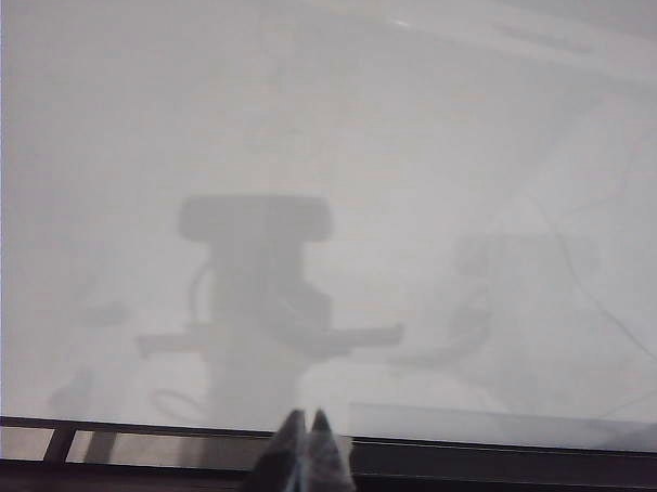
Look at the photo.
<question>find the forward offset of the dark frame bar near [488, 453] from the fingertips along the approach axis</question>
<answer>20 centimeters.</answer>
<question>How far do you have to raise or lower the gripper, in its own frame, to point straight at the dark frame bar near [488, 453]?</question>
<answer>Down 27 centimeters.</answer>
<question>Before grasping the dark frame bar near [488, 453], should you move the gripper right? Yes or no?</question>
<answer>Yes.</answer>
